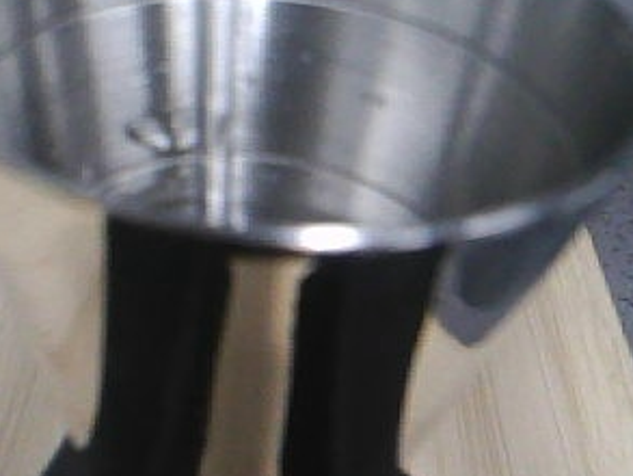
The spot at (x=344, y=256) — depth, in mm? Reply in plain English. About 63 millimeters.
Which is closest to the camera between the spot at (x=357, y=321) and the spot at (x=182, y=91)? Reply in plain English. Closer: the spot at (x=357, y=321)
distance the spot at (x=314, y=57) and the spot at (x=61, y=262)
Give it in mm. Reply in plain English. My estimate is 59 millimeters.
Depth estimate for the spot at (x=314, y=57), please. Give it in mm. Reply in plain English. 123 millimeters.
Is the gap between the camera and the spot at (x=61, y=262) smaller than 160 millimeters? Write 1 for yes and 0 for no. 1
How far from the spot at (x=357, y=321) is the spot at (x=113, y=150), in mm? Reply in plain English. My estimate is 63 millimeters.
